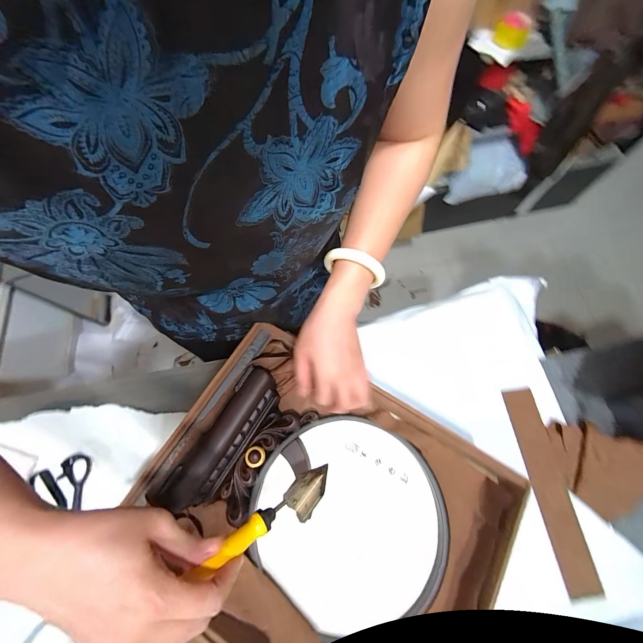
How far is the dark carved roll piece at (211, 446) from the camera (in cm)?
42.1
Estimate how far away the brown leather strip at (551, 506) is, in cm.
51.3
